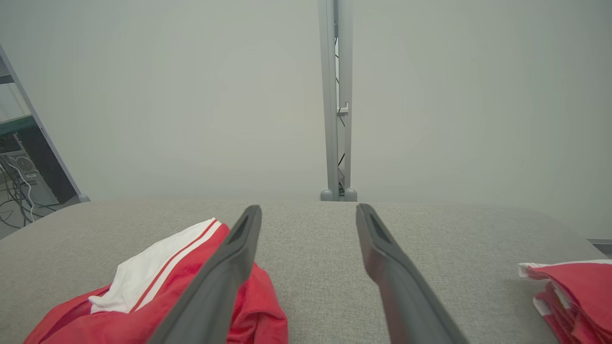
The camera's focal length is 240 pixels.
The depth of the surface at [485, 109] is 0.576 m.
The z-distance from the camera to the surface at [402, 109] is 0.613 m.
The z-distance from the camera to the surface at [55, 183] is 1.419 m.
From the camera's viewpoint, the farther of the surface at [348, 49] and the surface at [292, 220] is the surface at [348, 49].
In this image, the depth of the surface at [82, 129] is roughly 0.774 m.
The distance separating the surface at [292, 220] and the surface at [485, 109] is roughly 0.564 m.
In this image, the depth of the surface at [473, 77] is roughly 0.549 m.
